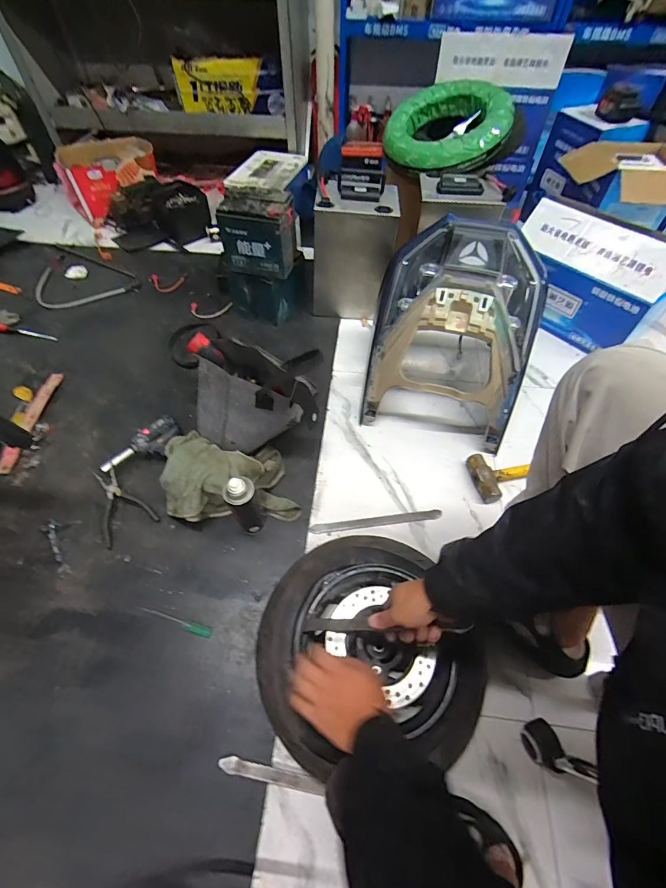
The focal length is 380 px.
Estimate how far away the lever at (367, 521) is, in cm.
85.4
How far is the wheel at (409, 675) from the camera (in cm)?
64.9
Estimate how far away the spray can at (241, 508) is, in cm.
76.6
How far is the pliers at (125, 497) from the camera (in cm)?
85.3
